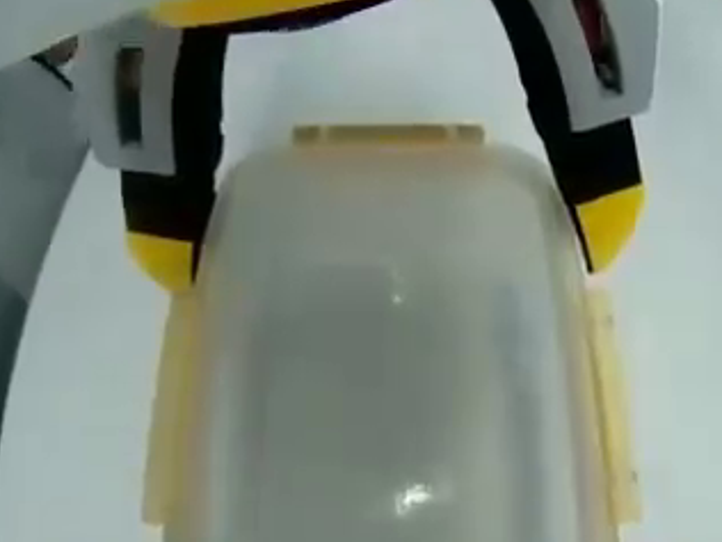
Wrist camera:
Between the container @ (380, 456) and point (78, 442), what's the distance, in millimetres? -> around 163 millimetres
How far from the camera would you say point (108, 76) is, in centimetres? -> around 8.6 centimetres
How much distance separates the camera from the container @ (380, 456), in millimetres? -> around 85 millimetres
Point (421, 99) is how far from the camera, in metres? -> around 0.271 metres
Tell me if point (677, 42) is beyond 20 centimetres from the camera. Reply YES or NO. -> YES
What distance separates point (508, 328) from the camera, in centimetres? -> around 9.7 centimetres
